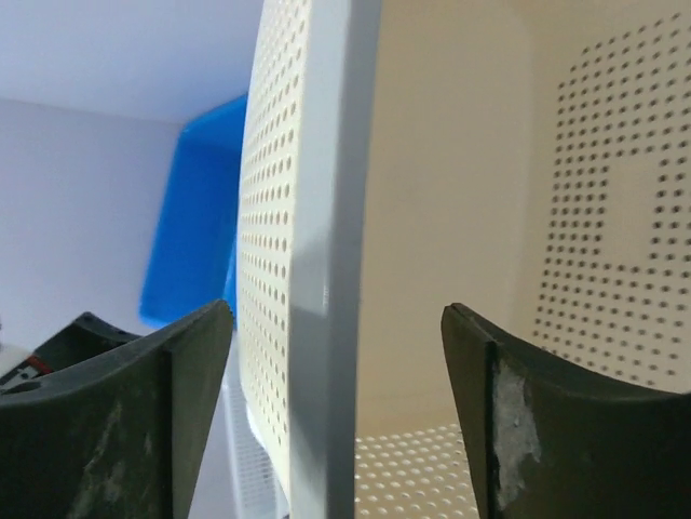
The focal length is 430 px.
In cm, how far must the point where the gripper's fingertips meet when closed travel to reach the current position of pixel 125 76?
62.1

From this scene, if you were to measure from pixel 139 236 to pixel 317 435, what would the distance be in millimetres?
839

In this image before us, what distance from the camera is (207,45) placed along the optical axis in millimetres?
497

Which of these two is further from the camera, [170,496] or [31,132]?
[31,132]

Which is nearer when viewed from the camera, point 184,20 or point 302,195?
point 302,195

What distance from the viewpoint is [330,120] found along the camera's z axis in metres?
0.096

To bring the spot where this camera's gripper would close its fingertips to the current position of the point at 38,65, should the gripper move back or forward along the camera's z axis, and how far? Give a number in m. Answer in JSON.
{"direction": "forward", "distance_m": 0.425}

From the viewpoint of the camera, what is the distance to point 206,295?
863 mm

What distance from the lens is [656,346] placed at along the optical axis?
278 millimetres

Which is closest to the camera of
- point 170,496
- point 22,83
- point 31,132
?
point 170,496

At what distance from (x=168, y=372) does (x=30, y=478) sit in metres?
0.036

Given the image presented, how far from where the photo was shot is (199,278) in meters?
0.857

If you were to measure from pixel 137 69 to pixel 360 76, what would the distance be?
609 millimetres

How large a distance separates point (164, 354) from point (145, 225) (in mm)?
828

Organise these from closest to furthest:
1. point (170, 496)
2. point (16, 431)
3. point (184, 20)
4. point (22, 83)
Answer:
point (16, 431)
point (170, 496)
point (184, 20)
point (22, 83)

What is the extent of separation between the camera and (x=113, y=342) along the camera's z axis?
14.66 inches

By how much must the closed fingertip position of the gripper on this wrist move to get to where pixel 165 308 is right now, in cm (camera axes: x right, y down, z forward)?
(-36.5, 8.5, 67.8)

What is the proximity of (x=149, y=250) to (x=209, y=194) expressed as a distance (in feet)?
0.533

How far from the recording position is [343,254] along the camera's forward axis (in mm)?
95

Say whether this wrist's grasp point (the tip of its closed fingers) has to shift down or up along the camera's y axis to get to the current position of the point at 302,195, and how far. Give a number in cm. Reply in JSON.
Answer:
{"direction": "up", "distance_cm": 3.2}

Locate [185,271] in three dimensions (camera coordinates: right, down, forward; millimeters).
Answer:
(-336, 31, 844)

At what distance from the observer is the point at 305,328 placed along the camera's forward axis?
0.105 metres

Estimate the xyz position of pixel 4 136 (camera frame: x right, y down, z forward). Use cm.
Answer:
(-59.4, -20.3, 71.5)

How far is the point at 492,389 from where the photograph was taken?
0.328ft

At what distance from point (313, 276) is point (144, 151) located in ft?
2.787

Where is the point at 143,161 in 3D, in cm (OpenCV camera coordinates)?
(-41.0, -18.4, 82.1)
